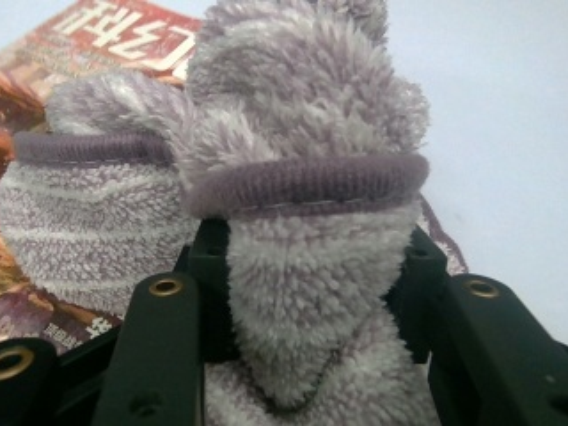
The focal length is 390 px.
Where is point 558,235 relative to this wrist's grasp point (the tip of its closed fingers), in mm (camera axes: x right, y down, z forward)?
(118, 3, 63)

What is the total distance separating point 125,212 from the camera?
0.092 metres

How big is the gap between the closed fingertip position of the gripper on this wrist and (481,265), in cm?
9.4

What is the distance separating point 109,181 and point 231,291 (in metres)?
0.041

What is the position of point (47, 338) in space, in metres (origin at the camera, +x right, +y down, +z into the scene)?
(-0.080, 0.042, 0.126)

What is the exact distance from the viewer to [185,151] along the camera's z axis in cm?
8.3

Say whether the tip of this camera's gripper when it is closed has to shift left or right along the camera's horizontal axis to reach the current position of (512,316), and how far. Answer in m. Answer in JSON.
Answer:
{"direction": "right", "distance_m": 0.033}

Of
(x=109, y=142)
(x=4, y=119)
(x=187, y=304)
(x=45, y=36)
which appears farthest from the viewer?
(x=45, y=36)

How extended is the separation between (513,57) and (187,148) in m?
0.250

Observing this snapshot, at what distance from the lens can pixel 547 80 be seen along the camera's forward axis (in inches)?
9.37

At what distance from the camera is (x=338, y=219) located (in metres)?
0.070

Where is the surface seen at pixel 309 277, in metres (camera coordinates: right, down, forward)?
(0.004, 0.011, 0.069)

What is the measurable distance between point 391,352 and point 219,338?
3.4cm

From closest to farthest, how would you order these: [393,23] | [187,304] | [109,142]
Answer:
[187,304]
[109,142]
[393,23]

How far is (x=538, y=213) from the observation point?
0.182 m

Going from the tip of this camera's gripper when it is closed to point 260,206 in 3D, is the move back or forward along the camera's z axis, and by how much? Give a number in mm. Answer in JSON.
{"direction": "back", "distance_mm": 41}

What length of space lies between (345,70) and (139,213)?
57 millimetres

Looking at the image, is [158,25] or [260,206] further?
[158,25]

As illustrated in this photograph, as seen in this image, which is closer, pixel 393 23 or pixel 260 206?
pixel 260 206

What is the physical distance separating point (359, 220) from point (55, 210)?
0.071 meters

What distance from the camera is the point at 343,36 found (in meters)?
0.075

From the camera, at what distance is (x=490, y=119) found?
0.215 metres

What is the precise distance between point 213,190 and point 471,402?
0.058 meters

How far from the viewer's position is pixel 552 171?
0.197 m

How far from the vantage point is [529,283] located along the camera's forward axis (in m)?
0.161

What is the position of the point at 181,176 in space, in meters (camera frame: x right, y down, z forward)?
(-0.023, -0.008, 0.086)
